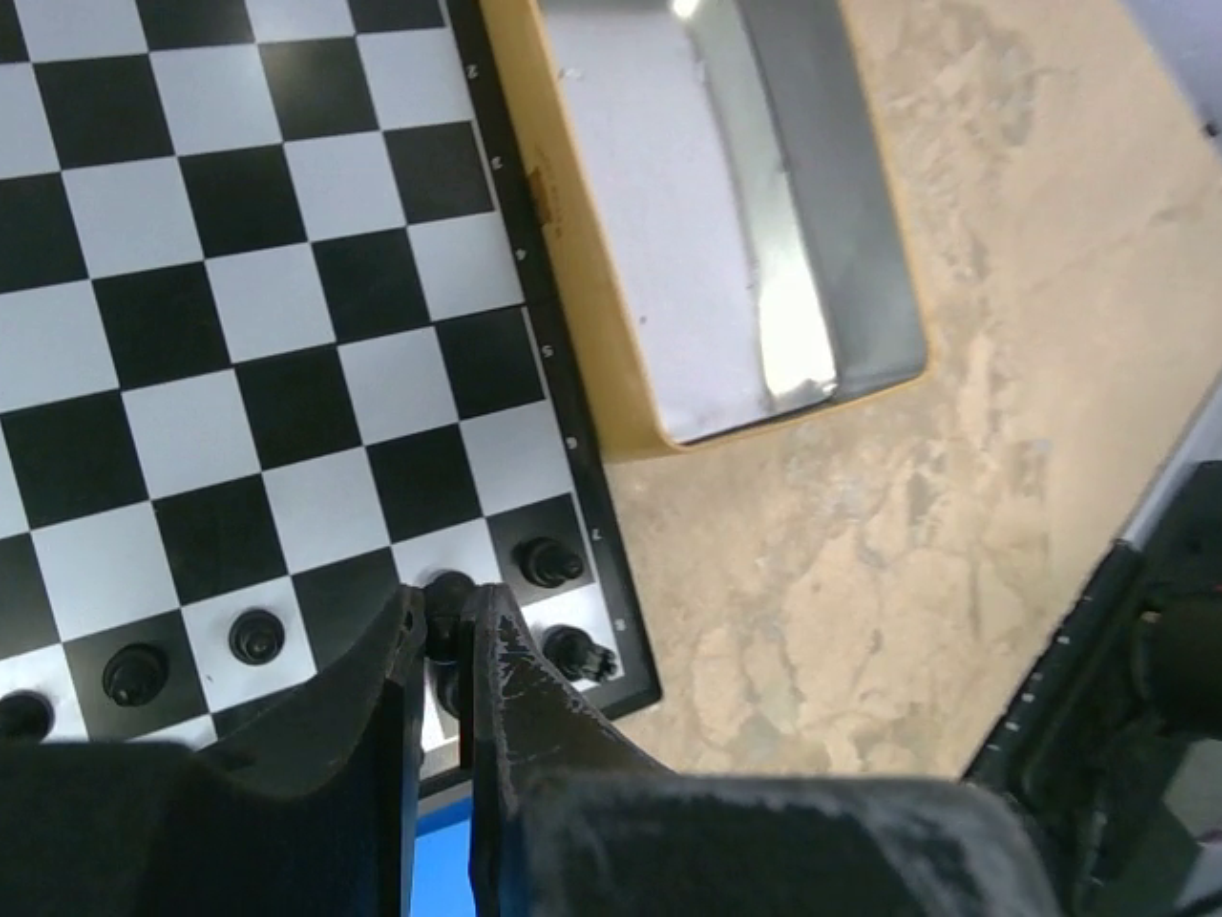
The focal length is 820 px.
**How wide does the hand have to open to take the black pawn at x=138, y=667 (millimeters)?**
Just about 16 mm.

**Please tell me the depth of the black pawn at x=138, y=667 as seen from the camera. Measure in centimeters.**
Estimated at 22.3 cm.

